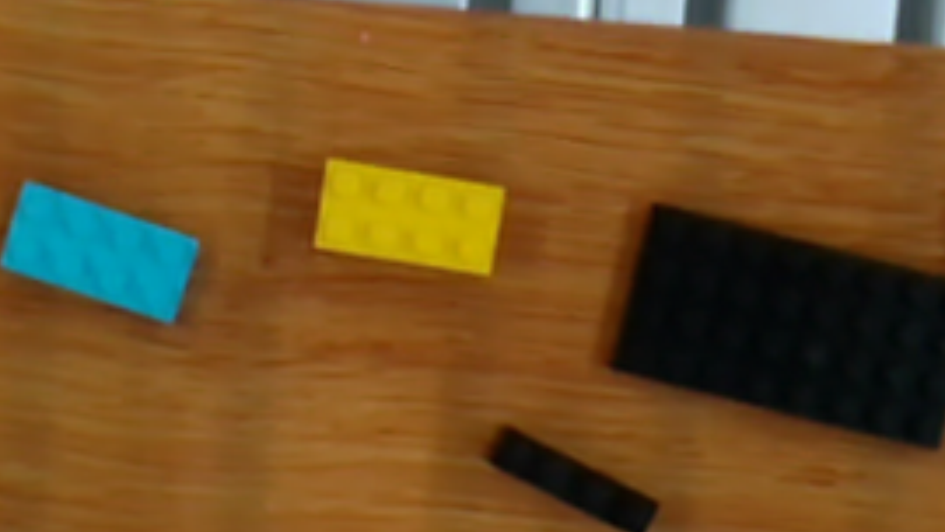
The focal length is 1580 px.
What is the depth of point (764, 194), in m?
0.29
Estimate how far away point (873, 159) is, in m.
0.30
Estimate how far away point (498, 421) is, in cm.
29.5
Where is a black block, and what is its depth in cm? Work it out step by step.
Pixel: (785, 323)
Edge pixels: (777, 408), (818, 245)
Apparent span = √((818 − 777)² + (408 − 245)²) = 168 px
Physical span ≈ 3.1 cm
Depth = focal length × physical span ÷ apparent span = 1580 × 3.1 ÷ 168 = 29.2 cm
